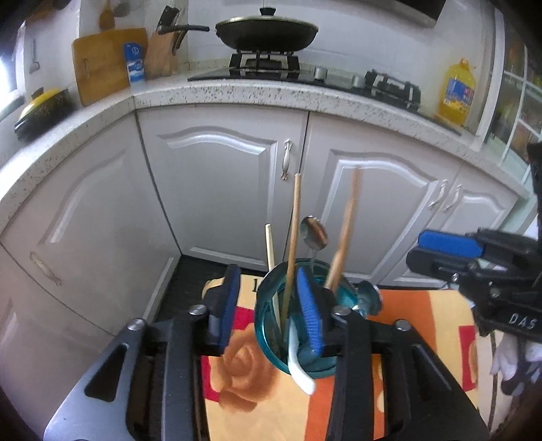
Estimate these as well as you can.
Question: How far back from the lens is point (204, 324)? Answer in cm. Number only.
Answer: 7.4

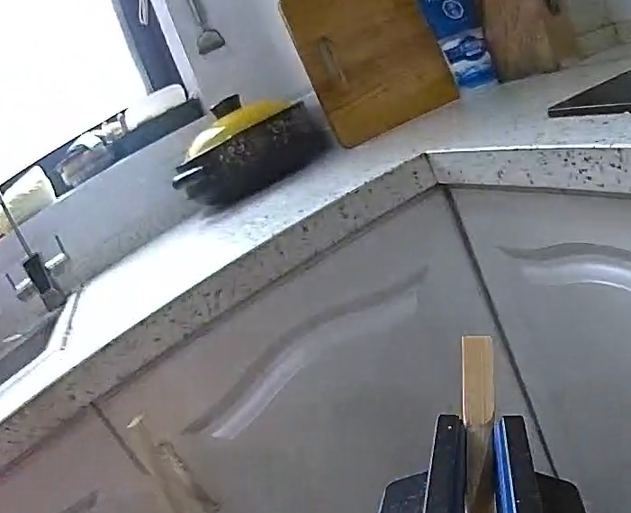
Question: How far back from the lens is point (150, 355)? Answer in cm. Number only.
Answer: 52.5

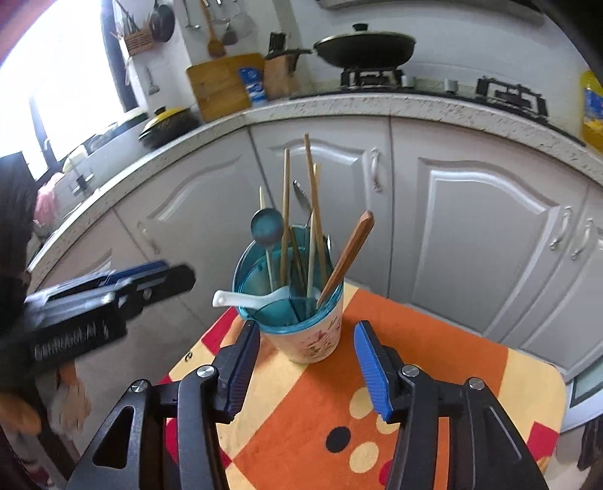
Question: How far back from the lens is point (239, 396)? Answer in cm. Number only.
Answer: 7.3

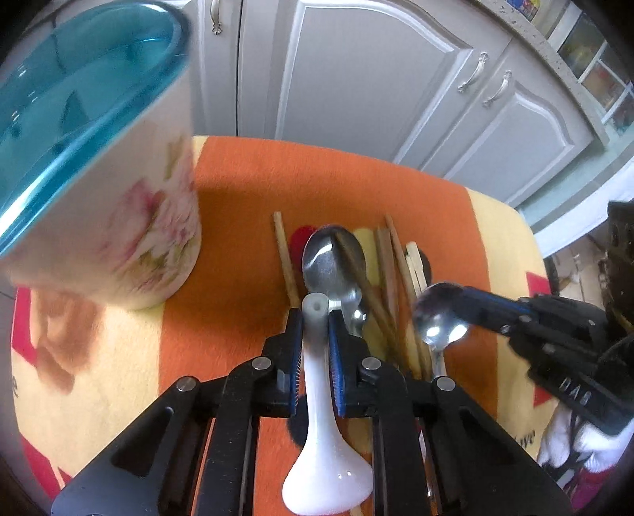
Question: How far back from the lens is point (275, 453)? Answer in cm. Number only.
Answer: 10.6

